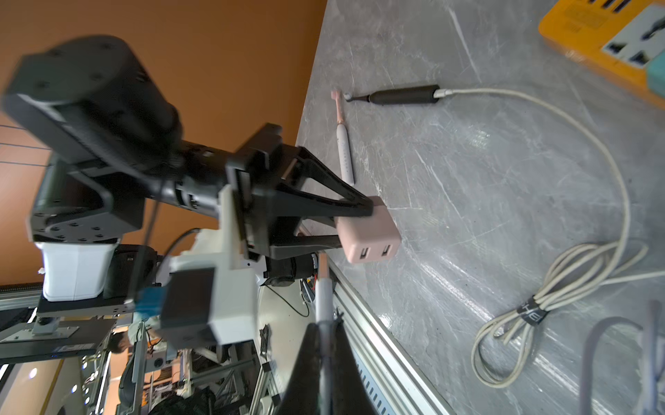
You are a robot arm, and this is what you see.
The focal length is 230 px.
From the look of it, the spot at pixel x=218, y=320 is 4.4 inches from the camera.
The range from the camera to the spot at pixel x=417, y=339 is 14.2 inches.
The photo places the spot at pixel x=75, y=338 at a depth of 22.9 inches.
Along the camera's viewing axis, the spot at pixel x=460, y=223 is 12.4 inches out.
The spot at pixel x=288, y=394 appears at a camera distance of 2.4 inches.
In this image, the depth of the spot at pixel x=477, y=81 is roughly 12.0 inches.
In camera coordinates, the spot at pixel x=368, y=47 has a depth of 19.0 inches.
